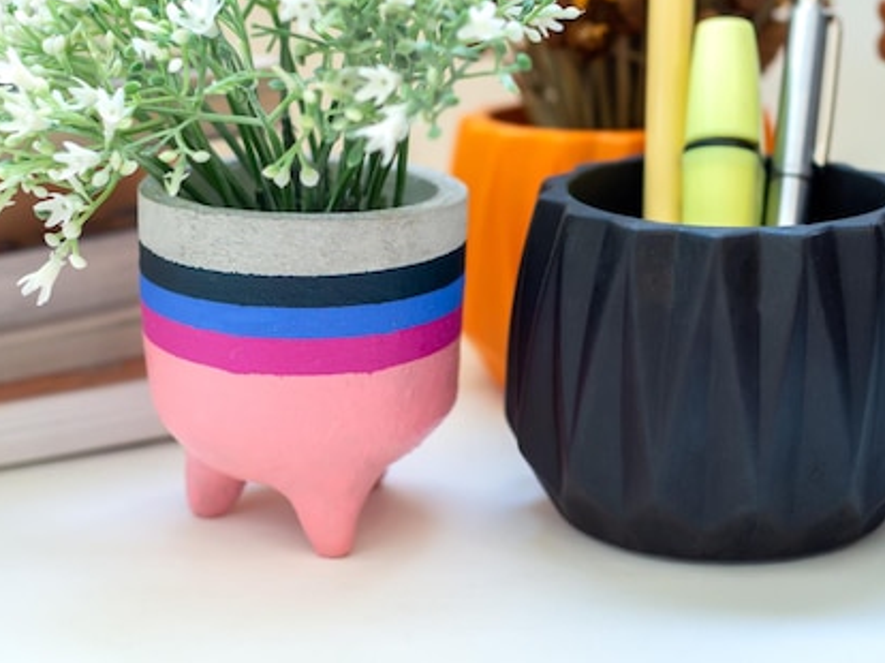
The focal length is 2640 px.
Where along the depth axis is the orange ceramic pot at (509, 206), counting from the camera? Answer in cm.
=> 72.6 centimetres
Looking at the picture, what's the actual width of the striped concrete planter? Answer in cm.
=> 8.5 centimetres
